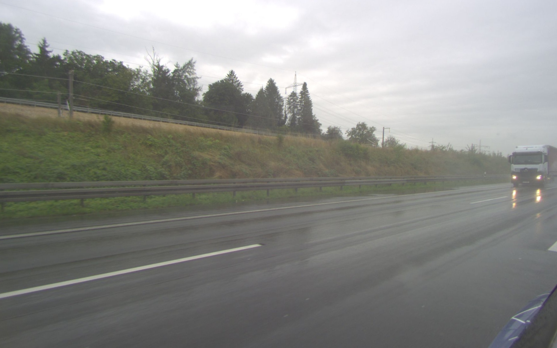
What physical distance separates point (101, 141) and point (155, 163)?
10.3 feet

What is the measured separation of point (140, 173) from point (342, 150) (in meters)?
19.4

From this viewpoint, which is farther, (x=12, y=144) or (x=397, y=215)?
(x=12, y=144)

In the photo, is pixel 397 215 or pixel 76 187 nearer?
pixel 397 215

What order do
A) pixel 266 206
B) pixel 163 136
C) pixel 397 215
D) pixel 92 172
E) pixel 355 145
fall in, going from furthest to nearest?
pixel 355 145
pixel 163 136
pixel 92 172
pixel 266 206
pixel 397 215

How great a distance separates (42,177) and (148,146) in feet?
19.0

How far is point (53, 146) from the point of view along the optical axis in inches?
539

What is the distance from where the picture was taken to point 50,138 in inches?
568

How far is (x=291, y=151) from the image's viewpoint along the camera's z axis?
81.1ft

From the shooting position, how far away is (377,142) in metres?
36.5

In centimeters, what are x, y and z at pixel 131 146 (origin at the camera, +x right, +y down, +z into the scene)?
(-786, -144, 1616)

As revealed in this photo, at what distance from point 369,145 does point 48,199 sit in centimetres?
3172

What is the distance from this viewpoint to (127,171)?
1378 cm

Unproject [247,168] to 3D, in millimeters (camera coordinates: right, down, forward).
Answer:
(-1907, -313, 18741)

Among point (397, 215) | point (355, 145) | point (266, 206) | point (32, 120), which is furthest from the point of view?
point (355, 145)

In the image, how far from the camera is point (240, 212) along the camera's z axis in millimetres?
9545

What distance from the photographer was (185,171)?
15.5 metres

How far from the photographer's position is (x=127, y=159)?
14.6m

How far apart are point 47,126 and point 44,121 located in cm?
42

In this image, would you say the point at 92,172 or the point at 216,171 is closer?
the point at 92,172

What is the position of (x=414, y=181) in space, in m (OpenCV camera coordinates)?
(11.49, 0.58, 25.67)

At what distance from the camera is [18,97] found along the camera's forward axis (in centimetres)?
6061

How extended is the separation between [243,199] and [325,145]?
56.6 ft
